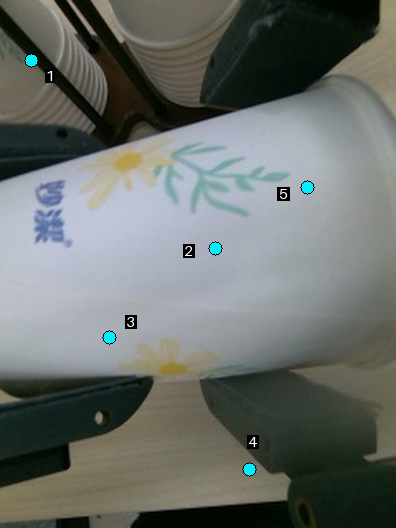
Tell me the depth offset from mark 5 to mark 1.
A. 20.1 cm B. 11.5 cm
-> B
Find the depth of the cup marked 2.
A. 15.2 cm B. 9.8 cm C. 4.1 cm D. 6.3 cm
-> D
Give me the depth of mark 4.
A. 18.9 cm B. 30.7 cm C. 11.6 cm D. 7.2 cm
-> A
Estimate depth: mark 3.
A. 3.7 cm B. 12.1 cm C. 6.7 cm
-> C
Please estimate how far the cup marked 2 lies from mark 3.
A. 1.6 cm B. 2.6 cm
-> B
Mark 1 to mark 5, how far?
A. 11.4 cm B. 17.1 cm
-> B
